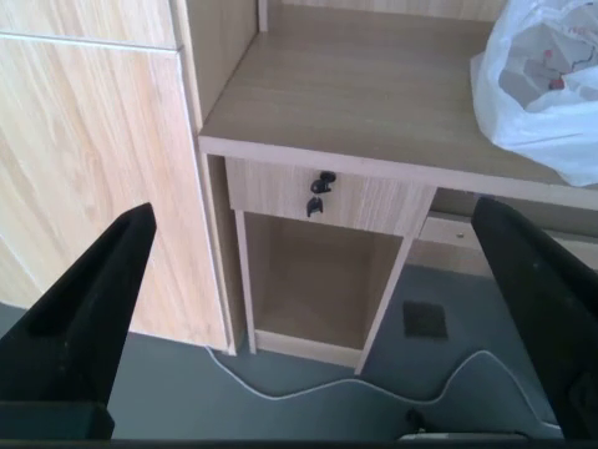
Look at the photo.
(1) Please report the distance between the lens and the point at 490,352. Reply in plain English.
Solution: It's 1.069m away.
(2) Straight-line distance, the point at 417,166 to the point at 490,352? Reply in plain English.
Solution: Roughly 0.769m.
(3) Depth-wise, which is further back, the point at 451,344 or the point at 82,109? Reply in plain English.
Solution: The more distant is the point at 451,344.
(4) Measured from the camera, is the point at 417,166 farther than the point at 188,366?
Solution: No
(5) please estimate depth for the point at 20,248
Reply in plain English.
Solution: Estimated at 0.826m.
